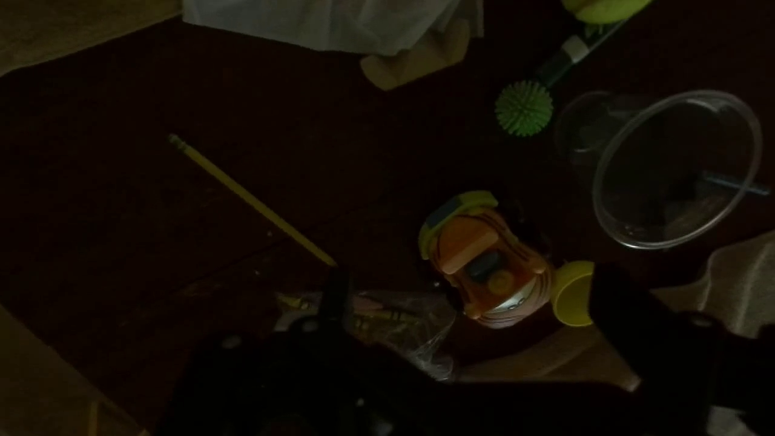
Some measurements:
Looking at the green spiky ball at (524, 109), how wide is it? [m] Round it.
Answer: 0.04
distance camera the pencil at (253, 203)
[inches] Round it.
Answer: 14
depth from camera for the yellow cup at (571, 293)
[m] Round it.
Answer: 0.38
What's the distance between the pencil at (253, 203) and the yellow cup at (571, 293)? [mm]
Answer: 276
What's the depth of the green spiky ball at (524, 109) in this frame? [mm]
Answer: 311
